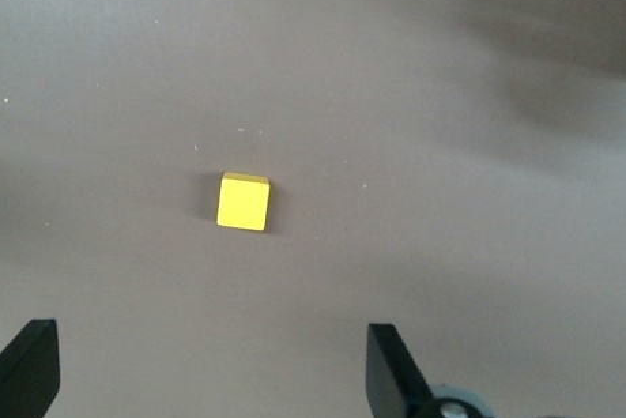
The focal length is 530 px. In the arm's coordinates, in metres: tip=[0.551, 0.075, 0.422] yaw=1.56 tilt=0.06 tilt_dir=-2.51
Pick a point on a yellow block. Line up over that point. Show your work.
Yellow block: at (242, 203)
Where the gripper would land: (253, 178)
Error right in the image ≈ -0.011 m
Error up in the image ≈ -0.023 m
Image right, in the arm's axes = (cos(yaw), sin(yaw)) = (cos(1.56), sin(1.56)) = (0.011, 1.000)
Image up, in the arm's axes = (-sin(yaw), cos(yaw)) = (-1.000, 0.011)
Move = error right × image right + error up × image up = -0.011 × (0.011, 1.000) + (-0.023) × (-1.000, 0.011) = (0.023, -0.011) m
Target = tip + move = (0.551, 0.075) + (0.023, -0.011) = (0.574, 0.064) m
Length of the move = √(0.023² + (-0.011)²) = 0.025 m
Lined up before the move (within 0.02 m)? 0.025 ≥ 0.02, so no
